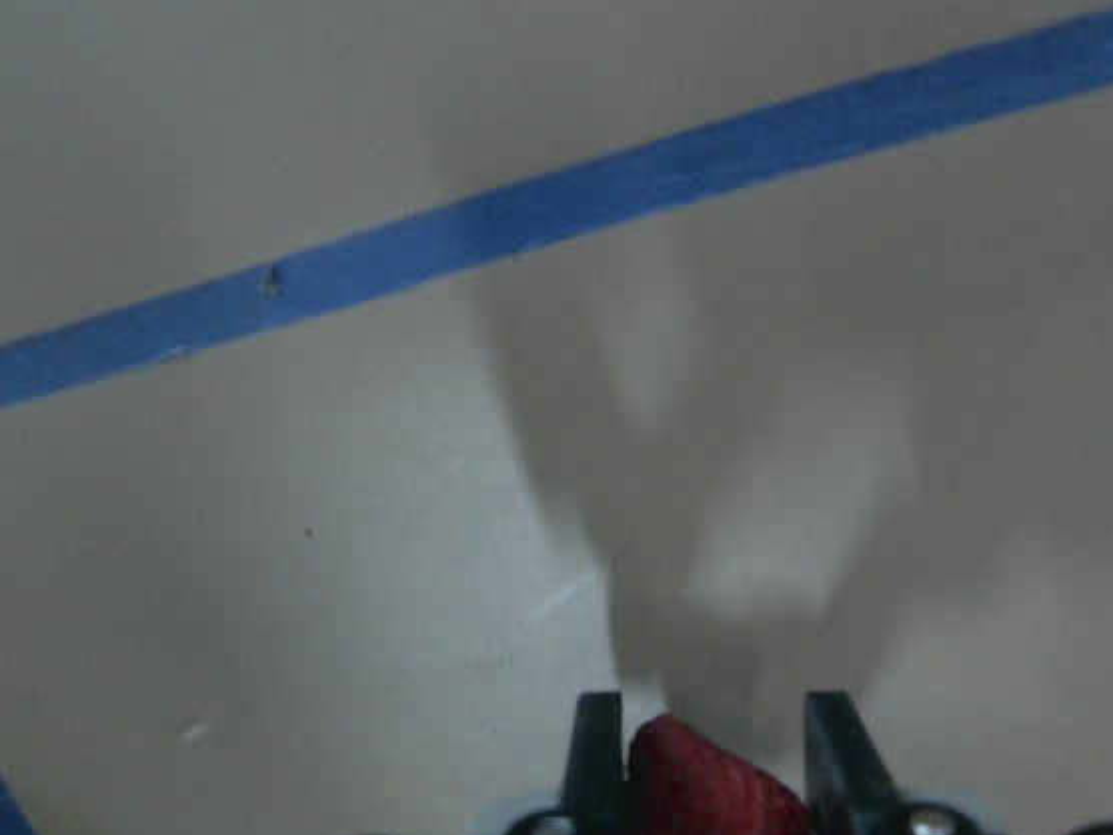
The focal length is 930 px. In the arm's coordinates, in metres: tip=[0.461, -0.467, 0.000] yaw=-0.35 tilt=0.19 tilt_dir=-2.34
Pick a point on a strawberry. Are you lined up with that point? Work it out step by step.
Strawberry: pixel (713, 823)
Where the gripper would land: (713, 750)
Offset right in the image ≈ 0.001 m
Offset up in the image ≈ 0.001 m
Image right, in the arm's axes = (cos(yaw), sin(yaw)) = (cos(-0.35), sin(-0.35)) = (0.939, -0.343)
Image up, in the arm's axes = (-sin(yaw), cos(yaw)) = (0.343, 0.939)
Move = offset right * image right + offset up * image up = 0.001 * (0.939, -0.343) + 0.001 * (0.343, 0.939) = (0.001, 0.001) m
Target = tip + move = (0.461, -0.467) + (0.001, 0.001) = (0.462, -0.466) m
Length of the move = sqrt(0.001^2 + 0.001^2) = 0.001 m
Lined up (within 0.02 m)? 0.001 < 0.02, so yes
